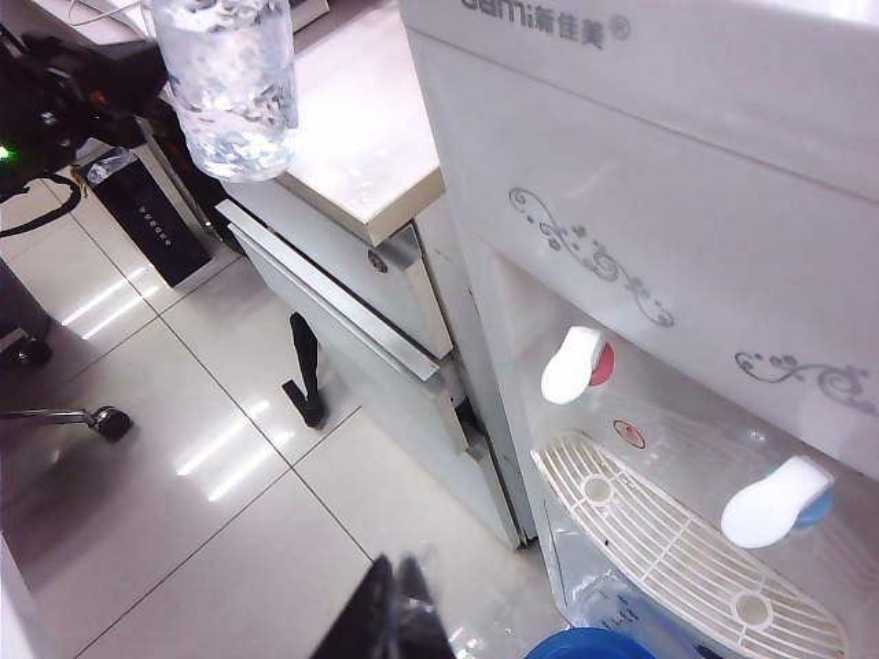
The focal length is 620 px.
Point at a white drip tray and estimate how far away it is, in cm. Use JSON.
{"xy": [666, 549], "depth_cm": 42.5}
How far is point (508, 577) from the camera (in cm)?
109.3
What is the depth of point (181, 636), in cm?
115.8
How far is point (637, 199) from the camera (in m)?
0.20
